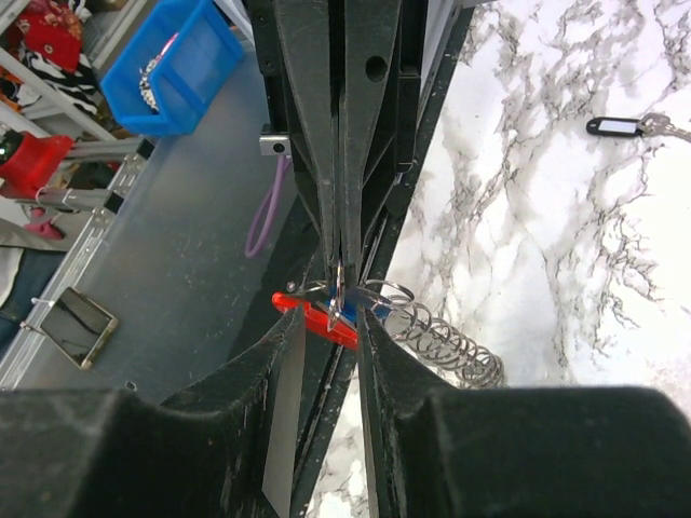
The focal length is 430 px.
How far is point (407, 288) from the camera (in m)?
0.41
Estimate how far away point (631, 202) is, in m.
0.36
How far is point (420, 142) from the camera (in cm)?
49.5
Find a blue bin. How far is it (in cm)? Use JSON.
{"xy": [202, 56], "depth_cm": 71.8}
